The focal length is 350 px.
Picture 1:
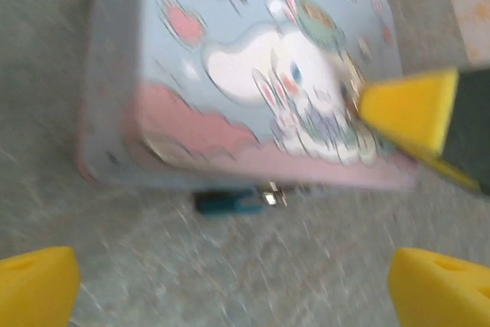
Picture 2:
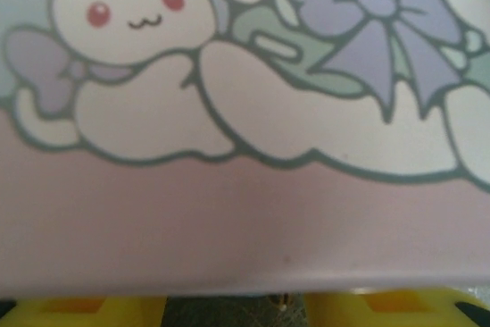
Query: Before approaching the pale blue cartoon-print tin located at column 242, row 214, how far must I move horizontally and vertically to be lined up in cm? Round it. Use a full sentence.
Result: The end effector points straight at the pale blue cartoon-print tin located at column 242, row 214 after shifting 0cm to the right and 4cm up.
